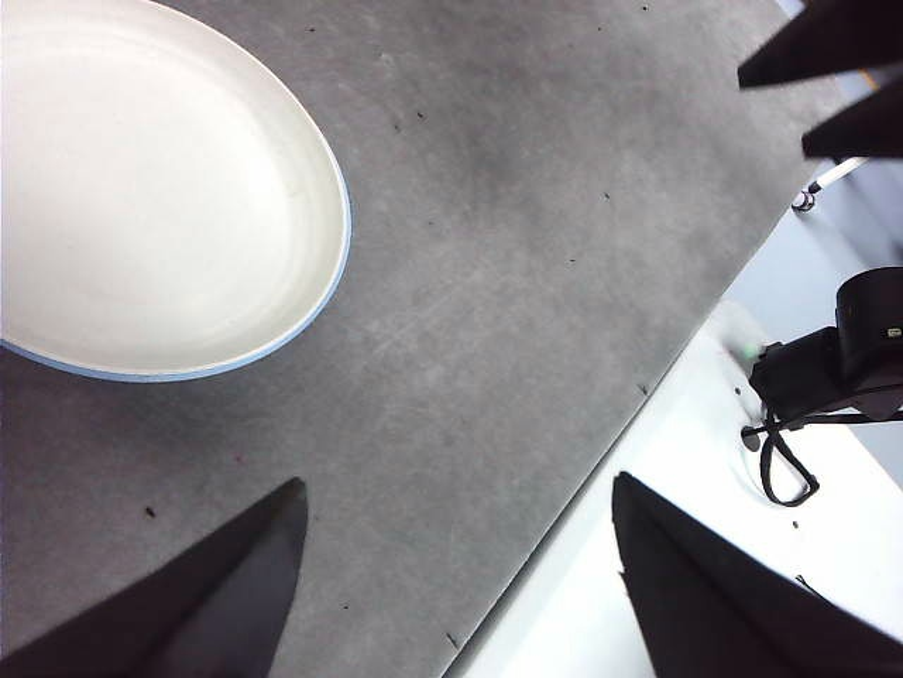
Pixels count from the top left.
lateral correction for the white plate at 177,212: Left
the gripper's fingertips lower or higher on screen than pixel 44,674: Higher
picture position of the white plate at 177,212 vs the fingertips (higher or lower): Higher
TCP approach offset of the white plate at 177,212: 22.0 cm
